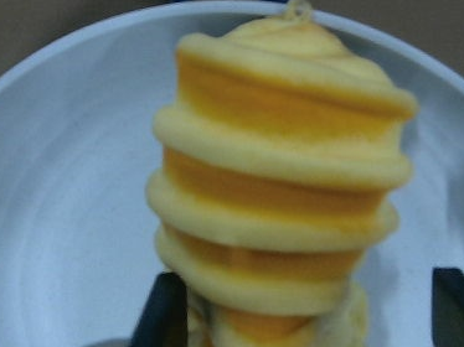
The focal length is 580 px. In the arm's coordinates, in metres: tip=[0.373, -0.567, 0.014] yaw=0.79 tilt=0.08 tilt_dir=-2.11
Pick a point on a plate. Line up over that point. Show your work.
Plate: at (26, 263)
Spot straight below the gripper: (307, 298)
Offset right in the image ≈ -0.092 m
Offset up in the image ≈ 0.000 m
Image right, in the arm's axes = (cos(yaw), sin(yaw)) = (cos(0.79), sin(0.79)) = (0.704, 0.710)
Image up, in the arm's axes = (-sin(yaw), cos(yaw)) = (-0.710, 0.704)
Move = offset right · image right + offset up · image up = -0.092 · (0.704, 0.710) + 0.000 · (-0.710, 0.704) = (-0.065, -0.065) m
New position = tip + move = (0.373, -0.567) + (-0.065, -0.065) = (0.308, -0.632) m
Distance to move = √((-0.065)² + (-0.065)²) = 0.092 m
Already lined up (within 0.02 m)? 0.092 ≥ 0.02, so no
